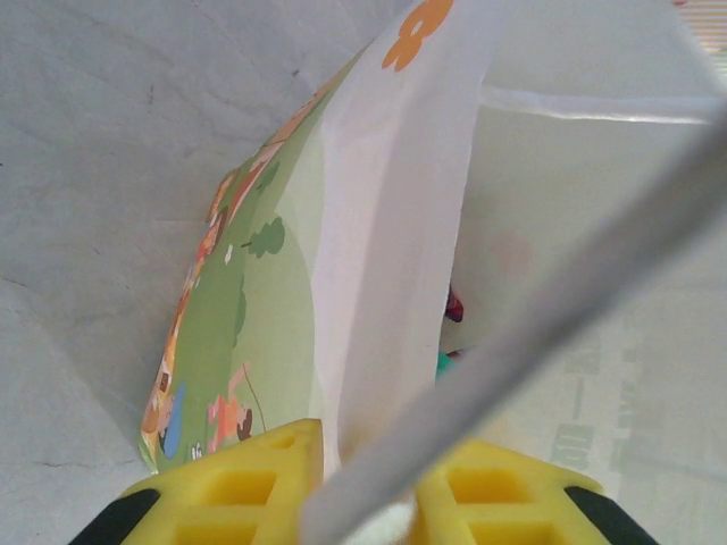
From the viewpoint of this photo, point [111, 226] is 27.5 cm away.
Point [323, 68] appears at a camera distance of 36.8 cm.
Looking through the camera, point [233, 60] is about 32.6 cm away.
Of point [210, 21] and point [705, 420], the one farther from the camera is point [210, 21].
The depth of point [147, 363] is 27.8 cm.
